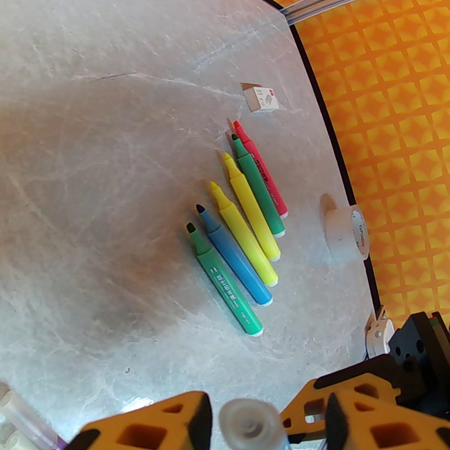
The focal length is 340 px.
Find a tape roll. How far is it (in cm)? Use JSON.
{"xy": [345, 229], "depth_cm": 49.6}
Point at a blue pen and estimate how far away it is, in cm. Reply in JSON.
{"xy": [219, 234], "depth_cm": 28.1}
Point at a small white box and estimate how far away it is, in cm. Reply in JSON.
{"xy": [261, 99], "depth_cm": 38.9}
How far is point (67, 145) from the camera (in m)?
0.184
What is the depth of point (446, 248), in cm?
65.9
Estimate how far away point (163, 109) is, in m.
0.267
